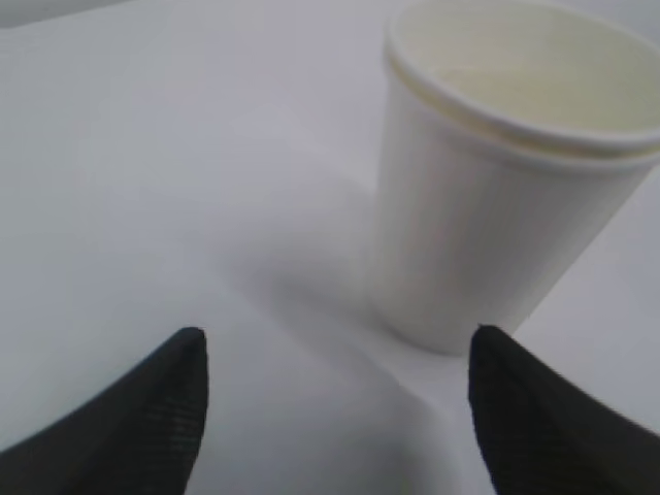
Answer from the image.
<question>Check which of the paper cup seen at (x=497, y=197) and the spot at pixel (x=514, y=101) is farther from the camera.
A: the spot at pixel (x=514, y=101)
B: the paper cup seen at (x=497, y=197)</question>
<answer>A</answer>
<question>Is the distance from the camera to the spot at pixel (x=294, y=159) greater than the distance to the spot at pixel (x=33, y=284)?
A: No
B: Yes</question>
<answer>B</answer>
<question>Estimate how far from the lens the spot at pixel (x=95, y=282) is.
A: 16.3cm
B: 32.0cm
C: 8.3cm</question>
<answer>A</answer>
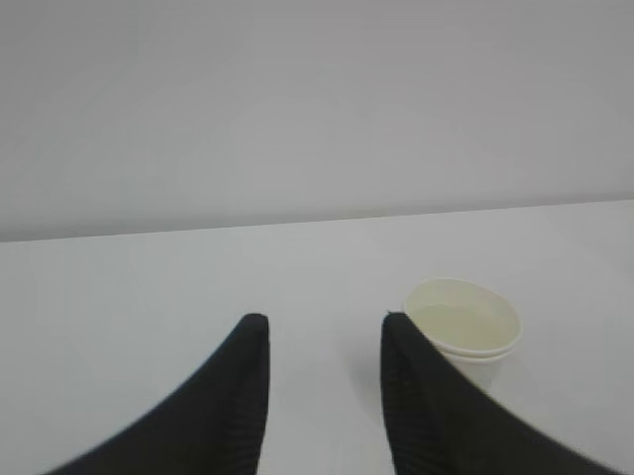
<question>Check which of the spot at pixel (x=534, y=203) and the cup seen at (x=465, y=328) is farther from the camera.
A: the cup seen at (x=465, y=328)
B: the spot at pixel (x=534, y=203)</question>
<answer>B</answer>
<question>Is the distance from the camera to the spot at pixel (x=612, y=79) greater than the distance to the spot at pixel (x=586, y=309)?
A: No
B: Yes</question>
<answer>B</answer>
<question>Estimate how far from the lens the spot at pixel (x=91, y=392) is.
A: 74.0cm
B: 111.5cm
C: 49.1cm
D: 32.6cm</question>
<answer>D</answer>
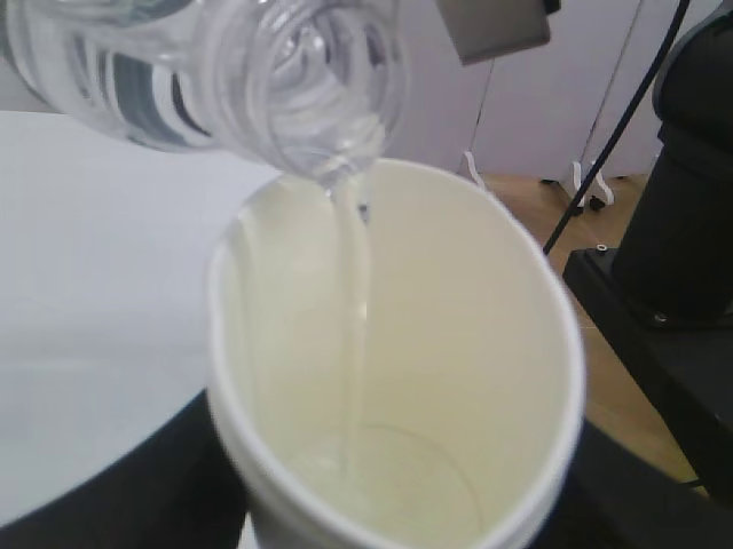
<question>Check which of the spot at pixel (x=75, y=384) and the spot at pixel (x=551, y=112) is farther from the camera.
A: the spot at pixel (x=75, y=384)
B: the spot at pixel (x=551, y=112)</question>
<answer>B</answer>
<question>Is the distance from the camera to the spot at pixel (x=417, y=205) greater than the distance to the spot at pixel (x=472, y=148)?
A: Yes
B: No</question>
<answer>B</answer>
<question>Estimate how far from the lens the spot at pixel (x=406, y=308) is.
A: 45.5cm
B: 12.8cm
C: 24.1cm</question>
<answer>B</answer>
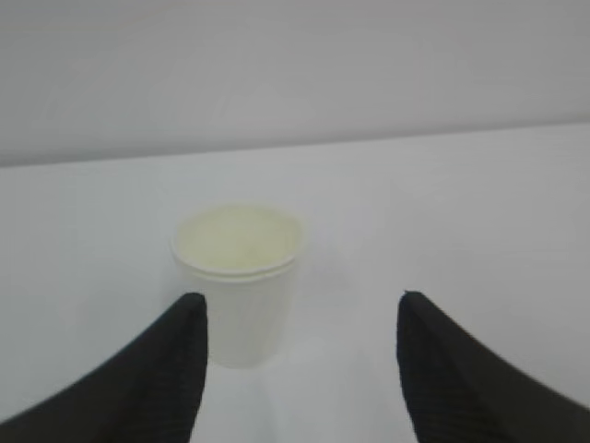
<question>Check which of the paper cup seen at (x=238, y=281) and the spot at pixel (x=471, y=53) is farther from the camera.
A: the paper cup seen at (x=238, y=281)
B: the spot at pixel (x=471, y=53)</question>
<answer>B</answer>
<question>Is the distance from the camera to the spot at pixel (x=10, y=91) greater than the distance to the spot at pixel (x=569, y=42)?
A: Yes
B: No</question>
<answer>B</answer>
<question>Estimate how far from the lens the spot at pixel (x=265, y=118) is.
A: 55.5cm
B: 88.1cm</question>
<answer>A</answer>
